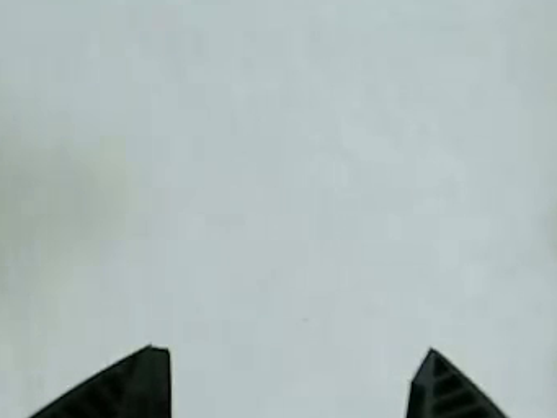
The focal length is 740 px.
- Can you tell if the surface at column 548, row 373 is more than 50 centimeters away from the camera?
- no
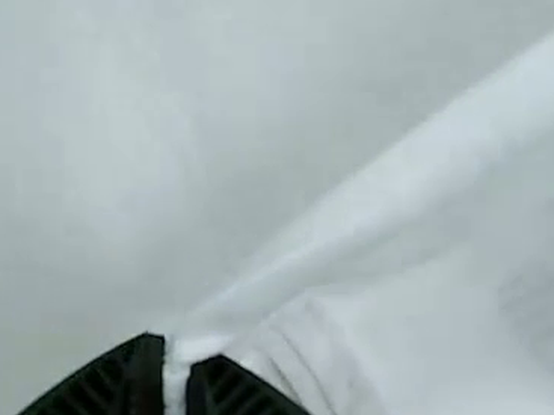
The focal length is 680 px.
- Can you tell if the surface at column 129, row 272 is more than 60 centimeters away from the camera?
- no
